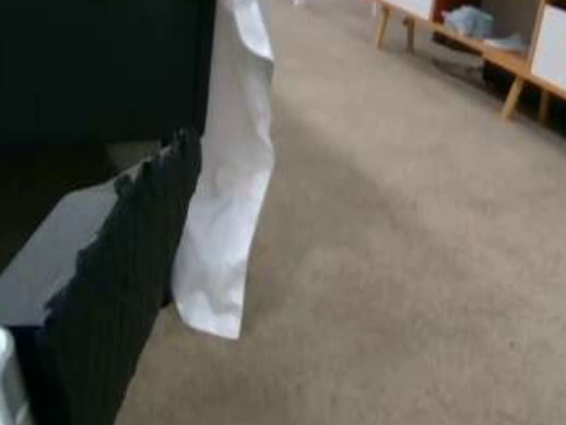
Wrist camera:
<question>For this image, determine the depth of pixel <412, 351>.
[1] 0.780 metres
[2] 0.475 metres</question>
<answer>1</answer>
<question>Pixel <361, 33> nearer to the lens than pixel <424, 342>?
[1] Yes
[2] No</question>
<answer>2</answer>
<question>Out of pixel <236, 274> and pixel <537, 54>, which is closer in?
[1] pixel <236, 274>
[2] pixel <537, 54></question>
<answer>1</answer>
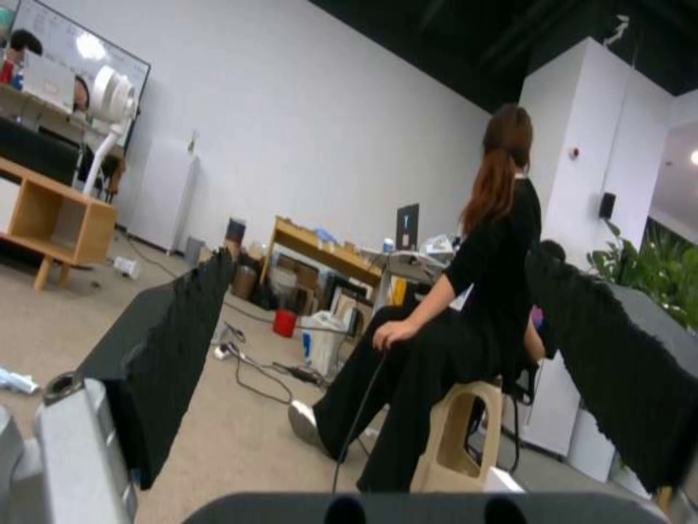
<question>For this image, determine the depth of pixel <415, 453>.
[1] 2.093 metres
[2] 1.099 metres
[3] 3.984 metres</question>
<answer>2</answer>
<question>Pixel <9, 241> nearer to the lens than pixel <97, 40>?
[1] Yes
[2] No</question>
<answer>1</answer>
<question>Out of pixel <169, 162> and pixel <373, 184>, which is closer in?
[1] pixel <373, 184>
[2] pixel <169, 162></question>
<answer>2</answer>
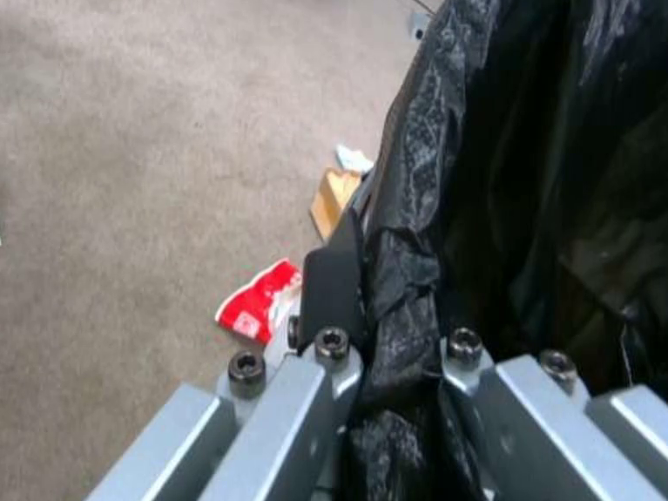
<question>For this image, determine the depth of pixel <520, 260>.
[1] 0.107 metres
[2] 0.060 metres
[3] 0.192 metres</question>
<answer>3</answer>
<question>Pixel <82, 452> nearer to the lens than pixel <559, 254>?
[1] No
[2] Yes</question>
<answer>1</answer>
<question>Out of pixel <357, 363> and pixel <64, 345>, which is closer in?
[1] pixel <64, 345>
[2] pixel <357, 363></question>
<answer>2</answer>
